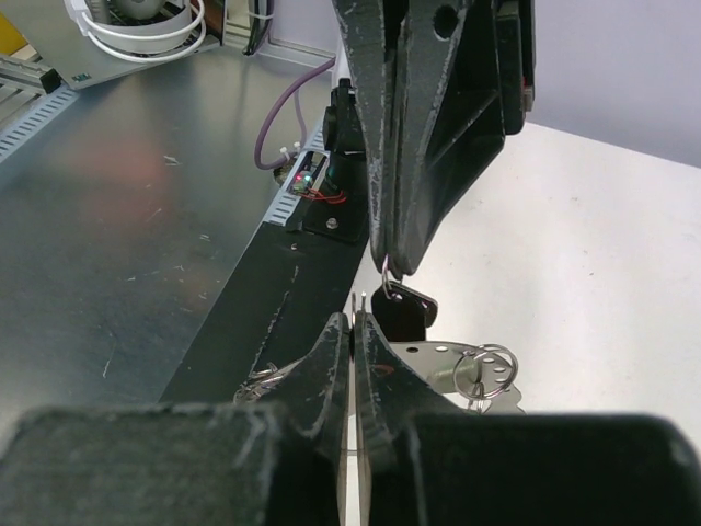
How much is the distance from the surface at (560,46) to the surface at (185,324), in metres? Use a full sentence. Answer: distance from the surface at (560,46) to the surface at (185,324) is roughly 0.661 metres
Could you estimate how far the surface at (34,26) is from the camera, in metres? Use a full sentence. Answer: The surface at (34,26) is at a depth of 0.749 metres.
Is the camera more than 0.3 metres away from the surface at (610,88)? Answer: yes
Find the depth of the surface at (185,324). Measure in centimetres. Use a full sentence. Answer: In camera coordinates, the surface at (185,324) has a depth of 47.1 centimetres.
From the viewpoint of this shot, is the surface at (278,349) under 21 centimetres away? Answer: no
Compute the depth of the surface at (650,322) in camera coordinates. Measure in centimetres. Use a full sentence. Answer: The z-distance from the camera to the surface at (650,322) is 52.9 centimetres.
